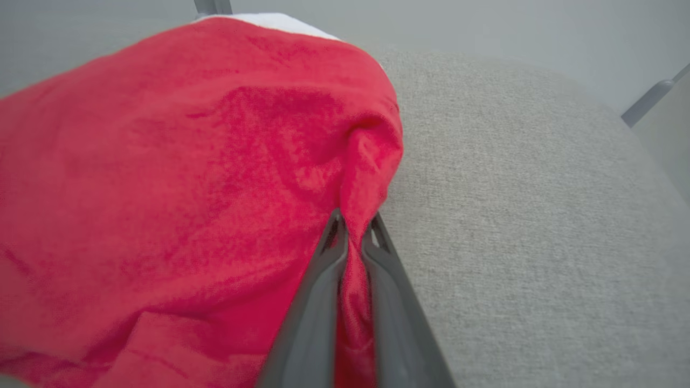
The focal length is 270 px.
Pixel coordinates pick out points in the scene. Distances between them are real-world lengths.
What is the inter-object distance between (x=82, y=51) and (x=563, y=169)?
14.24 inches

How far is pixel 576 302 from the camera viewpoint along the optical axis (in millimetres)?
120

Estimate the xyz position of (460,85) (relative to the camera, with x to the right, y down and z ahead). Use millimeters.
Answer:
(93, -88, 216)

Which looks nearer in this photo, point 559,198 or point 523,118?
point 559,198

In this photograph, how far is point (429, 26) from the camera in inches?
19.08

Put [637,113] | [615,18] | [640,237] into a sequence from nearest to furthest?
[640,237] → [615,18] → [637,113]

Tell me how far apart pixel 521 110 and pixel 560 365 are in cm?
17.3

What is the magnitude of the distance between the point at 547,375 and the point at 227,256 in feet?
0.446

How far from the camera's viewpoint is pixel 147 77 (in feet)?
0.431

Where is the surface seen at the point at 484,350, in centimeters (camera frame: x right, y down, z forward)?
(5.5, 6.3, 10.5)

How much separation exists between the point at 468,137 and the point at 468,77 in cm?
8.1

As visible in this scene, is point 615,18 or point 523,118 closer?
point 523,118

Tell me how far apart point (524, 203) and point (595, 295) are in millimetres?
53

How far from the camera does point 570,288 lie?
123mm

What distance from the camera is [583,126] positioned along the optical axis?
202mm

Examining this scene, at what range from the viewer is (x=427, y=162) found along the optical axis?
15.9 centimetres

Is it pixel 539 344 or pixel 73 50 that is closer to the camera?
pixel 539 344

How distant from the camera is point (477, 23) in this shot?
471mm

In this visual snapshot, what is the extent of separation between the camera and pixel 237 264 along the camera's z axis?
0.106m

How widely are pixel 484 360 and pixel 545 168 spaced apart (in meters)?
0.126

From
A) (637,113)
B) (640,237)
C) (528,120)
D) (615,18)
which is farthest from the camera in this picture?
(637,113)

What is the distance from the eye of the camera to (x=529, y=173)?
16.3cm

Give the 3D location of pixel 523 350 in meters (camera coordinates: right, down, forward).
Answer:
(0.072, 0.064, 0.107)
